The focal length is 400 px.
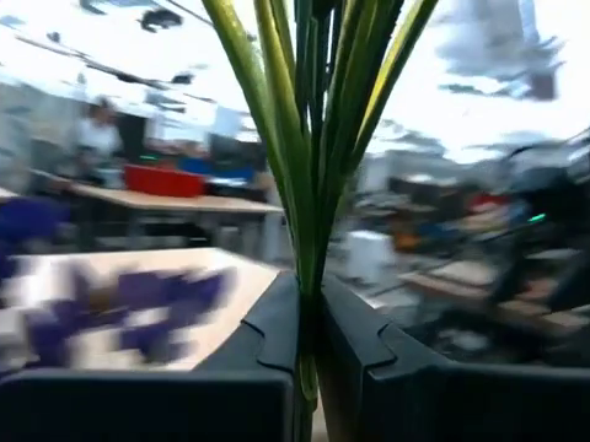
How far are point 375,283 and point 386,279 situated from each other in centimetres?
15.1

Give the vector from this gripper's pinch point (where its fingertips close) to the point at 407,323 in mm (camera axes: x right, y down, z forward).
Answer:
(559, 497, 1927)

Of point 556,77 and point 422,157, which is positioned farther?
point 422,157

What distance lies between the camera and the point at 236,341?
6.6cm

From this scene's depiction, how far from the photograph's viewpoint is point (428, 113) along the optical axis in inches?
188.32

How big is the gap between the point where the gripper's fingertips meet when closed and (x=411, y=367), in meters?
0.052

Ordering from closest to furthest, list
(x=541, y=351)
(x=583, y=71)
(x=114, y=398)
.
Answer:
(x=114, y=398), (x=541, y=351), (x=583, y=71)

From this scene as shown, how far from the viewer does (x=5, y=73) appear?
341.4 centimetres

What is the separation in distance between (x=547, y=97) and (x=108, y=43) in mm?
4450

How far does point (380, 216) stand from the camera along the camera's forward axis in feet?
16.873

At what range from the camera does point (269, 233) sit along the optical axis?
430.8 centimetres

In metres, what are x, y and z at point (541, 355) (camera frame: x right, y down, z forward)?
(0.875, 0.480, 1.461)

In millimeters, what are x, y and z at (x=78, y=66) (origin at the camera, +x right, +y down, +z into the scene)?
(-2142, -1523, 3781)

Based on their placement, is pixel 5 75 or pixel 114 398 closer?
pixel 114 398

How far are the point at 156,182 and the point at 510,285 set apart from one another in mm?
2691

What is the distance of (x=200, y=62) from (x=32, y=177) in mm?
2198

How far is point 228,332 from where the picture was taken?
796mm

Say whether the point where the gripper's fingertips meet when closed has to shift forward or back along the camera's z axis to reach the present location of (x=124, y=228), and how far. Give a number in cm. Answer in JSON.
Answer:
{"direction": "forward", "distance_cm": 328.4}

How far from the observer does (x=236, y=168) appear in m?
4.661

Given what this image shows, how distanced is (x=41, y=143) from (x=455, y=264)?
3658 millimetres

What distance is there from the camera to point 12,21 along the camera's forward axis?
3.463 meters

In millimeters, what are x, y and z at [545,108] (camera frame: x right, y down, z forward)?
(2476, -1117, 4097)

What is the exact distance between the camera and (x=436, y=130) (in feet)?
15.549

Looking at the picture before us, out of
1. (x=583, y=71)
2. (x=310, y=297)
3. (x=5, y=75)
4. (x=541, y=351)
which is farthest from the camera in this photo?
(x=583, y=71)

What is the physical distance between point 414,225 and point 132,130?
3.387 m

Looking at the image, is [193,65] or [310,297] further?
[193,65]

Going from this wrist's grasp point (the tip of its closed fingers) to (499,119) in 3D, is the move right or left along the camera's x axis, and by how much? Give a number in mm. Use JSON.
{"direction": "right", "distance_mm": 2163}
